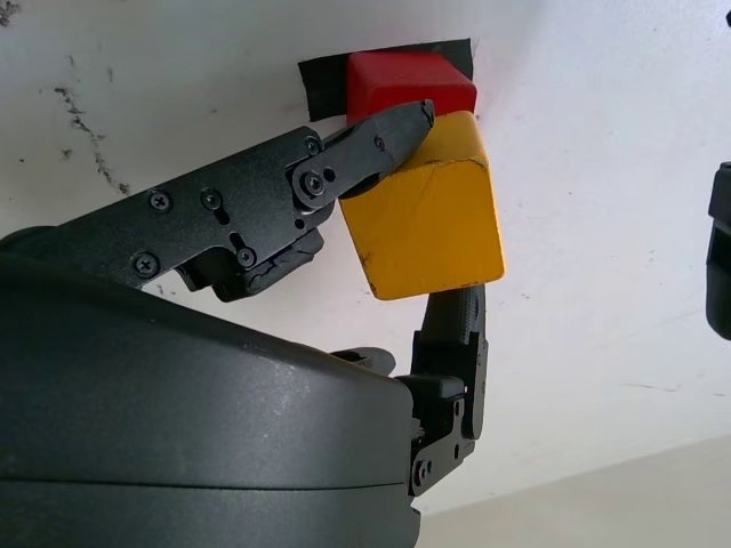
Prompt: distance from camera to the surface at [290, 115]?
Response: It's 8.8in away.

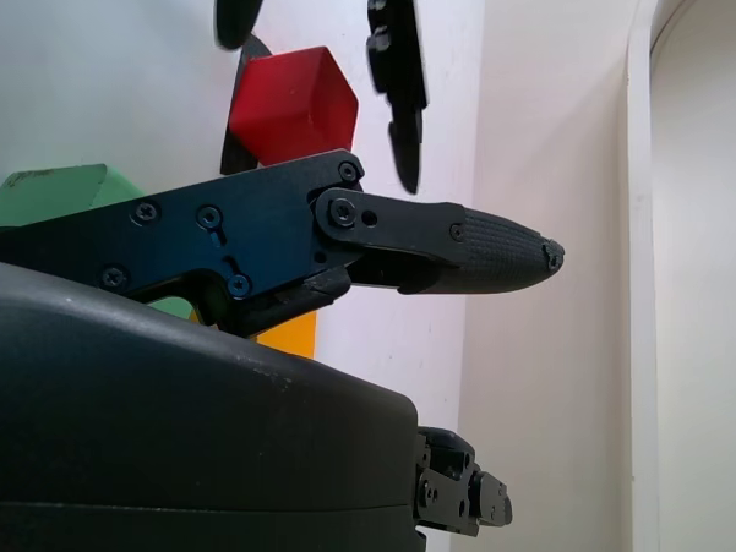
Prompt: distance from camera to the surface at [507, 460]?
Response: It's 29.1in away.

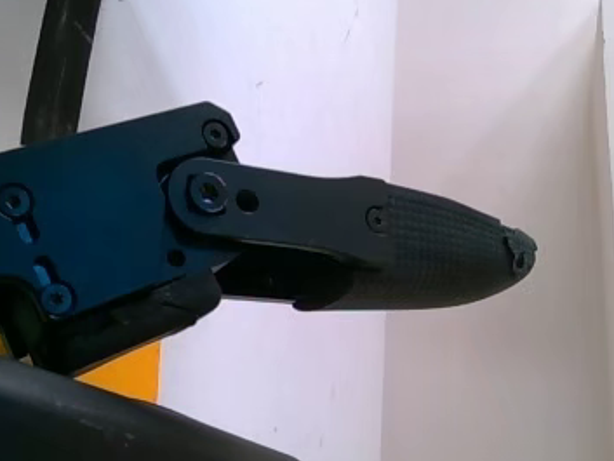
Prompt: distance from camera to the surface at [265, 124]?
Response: It's 17.9in away.

